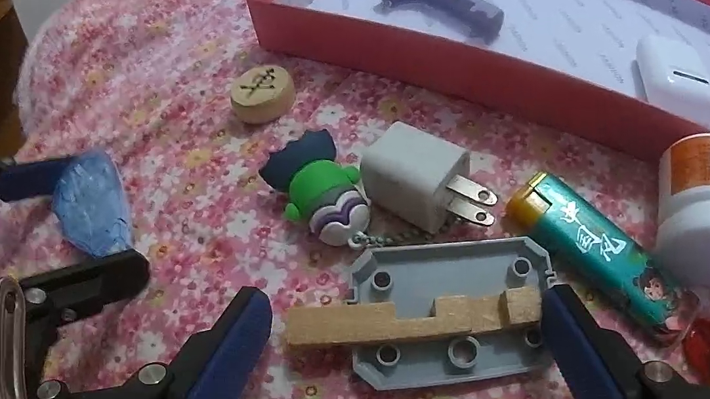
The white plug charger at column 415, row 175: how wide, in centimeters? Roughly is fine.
about 3 centimeters
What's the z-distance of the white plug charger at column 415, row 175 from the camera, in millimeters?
about 126 millimeters
